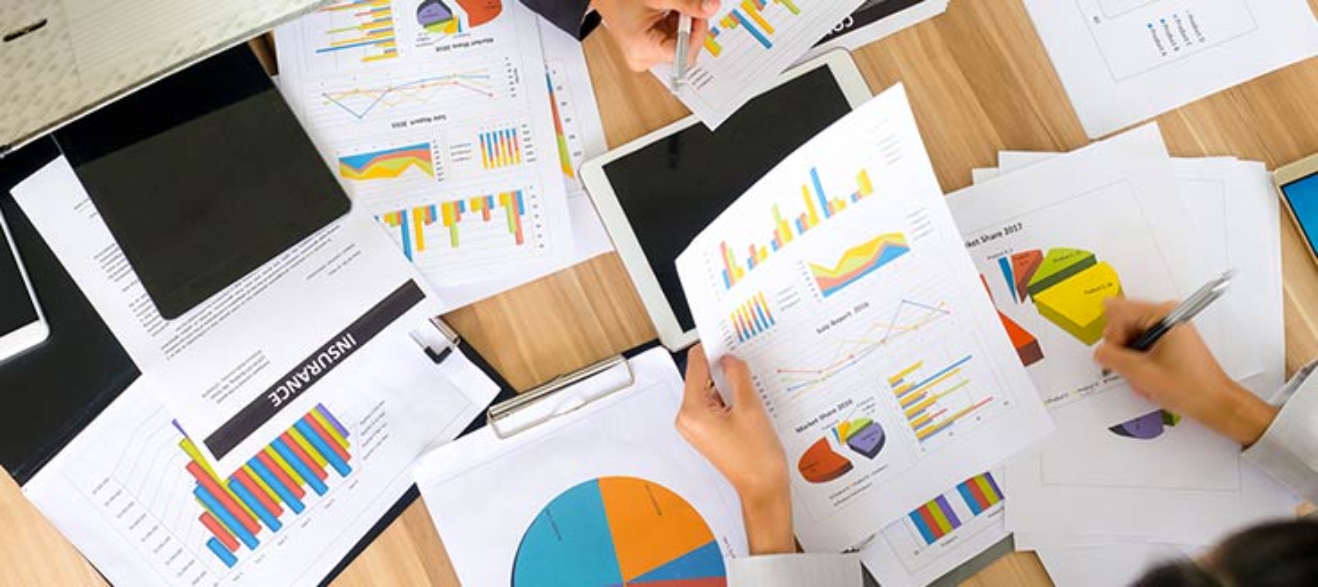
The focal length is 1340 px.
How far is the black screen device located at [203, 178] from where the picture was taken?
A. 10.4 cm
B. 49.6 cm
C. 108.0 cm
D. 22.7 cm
C.

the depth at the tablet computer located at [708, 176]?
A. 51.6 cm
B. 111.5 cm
B.

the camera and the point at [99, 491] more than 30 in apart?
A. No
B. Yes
B.

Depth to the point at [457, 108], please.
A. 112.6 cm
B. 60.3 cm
A.

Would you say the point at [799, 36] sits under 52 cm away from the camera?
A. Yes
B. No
B.

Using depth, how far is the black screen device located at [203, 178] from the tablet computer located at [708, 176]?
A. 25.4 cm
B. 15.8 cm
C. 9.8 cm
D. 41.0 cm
D.

